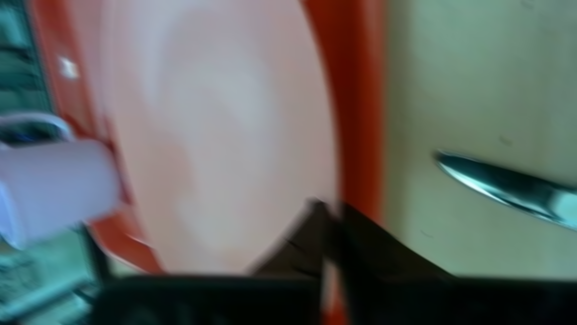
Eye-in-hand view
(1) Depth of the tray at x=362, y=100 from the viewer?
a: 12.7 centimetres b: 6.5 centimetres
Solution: a
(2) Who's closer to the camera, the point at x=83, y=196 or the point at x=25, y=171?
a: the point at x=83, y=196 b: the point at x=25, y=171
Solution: b
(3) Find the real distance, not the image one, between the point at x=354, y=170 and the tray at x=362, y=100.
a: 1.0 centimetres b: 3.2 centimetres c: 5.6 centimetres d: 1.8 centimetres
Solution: b
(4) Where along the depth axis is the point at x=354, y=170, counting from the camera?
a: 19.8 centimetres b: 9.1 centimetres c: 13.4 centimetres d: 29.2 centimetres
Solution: c
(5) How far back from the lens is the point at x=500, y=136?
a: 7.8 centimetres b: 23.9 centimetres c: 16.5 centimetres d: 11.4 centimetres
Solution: d
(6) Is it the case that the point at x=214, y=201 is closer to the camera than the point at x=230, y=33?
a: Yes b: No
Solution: b
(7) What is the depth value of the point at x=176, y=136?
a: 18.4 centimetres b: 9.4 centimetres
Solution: a
